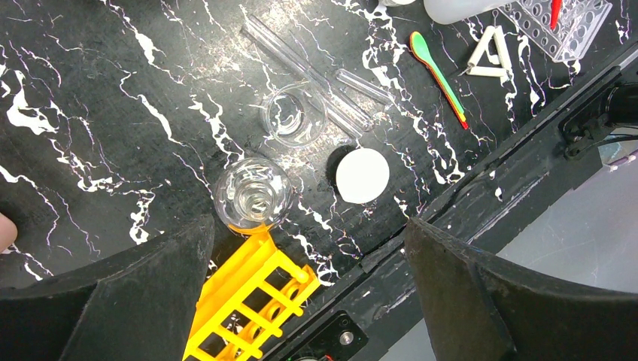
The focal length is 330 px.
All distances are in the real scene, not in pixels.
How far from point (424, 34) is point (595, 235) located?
0.470m

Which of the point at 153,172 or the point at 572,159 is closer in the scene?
the point at 153,172

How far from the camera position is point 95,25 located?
29.4 cm

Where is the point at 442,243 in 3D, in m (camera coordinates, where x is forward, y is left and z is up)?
(0.108, -0.043, -0.020)

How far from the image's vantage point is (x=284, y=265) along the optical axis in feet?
1.224

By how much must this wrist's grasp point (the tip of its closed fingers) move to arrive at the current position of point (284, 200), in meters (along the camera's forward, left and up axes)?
(0.179, 0.026, 0.001)

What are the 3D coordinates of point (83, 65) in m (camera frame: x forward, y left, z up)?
(0.299, 0.213, 0.110)

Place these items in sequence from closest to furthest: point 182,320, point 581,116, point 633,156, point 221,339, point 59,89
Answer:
1. point 182,320
2. point 59,89
3. point 221,339
4. point 581,116
5. point 633,156

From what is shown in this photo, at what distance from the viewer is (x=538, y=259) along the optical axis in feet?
1.719

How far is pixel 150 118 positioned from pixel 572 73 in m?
0.556

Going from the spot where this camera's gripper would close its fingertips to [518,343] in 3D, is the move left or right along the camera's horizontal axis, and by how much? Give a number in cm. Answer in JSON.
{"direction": "right", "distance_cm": 4.6}

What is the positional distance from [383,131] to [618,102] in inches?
13.93

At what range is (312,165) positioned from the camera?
383mm

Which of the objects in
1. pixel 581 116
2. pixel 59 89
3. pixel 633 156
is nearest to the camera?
pixel 59 89

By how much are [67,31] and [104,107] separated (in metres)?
0.070

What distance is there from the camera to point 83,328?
0.066 meters

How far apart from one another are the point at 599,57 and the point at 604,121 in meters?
0.093

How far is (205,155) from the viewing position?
1.137 ft

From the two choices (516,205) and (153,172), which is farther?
(516,205)

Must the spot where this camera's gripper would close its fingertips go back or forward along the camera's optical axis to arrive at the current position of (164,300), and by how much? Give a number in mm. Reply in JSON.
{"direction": "back", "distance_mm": 48}

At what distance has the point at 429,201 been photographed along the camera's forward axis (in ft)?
1.444

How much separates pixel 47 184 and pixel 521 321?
0.390 metres

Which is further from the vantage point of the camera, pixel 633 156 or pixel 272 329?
pixel 633 156

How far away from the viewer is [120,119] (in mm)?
317

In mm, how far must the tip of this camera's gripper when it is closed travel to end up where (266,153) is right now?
227

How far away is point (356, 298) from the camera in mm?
449

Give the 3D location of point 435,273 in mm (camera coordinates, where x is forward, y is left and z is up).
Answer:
(113, -43, -31)
